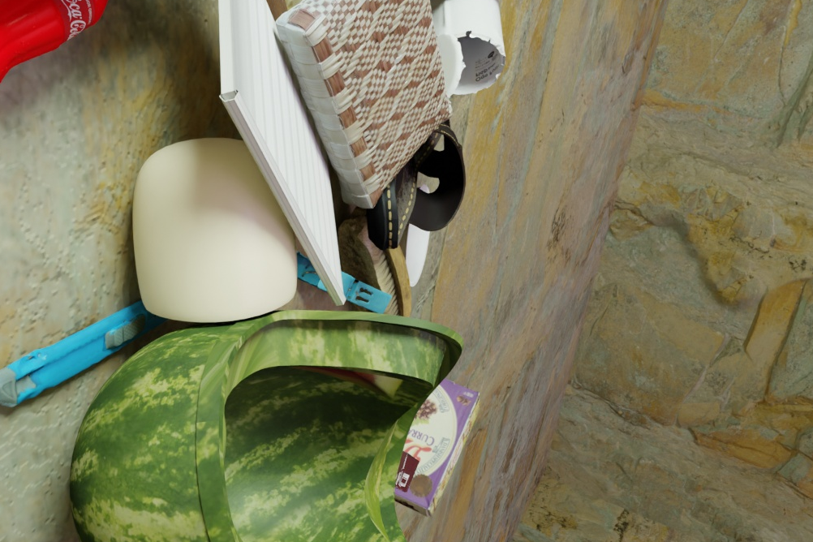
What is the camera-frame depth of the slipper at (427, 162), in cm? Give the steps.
Opposite edges: (460, 143), (374, 244)
True span across the line of sight ≈ 12.7 cm
Span in the image = √((460 - 374)² + (244 - 143)²) = 133 px
Focal length ≈ 740 px
Depth = focal length · true span / span in the image = 740 · 12.7 / 133 = 70.7 cm
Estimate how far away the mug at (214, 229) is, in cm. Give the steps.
Opposite edges: (214, 138), (214, 323)
True span across the line of sight ≈ 11.6 cm
Span in the image = 323 - 138 = 185 px
Depth = focal length · true span / span in the image = 740 · 11.6 / 185 = 46.4 cm
